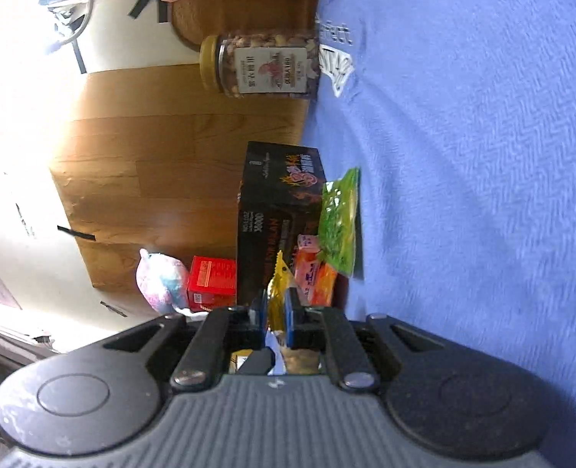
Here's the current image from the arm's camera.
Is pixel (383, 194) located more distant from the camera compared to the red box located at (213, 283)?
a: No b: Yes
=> a
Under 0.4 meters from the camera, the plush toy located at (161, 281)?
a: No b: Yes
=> a
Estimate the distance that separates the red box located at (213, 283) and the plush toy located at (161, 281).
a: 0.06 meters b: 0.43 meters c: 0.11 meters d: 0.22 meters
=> c
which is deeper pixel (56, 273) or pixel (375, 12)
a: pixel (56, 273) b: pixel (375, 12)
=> a
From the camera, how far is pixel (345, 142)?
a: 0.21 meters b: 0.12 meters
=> a
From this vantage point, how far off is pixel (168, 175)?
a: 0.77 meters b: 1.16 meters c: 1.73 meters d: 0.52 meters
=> d
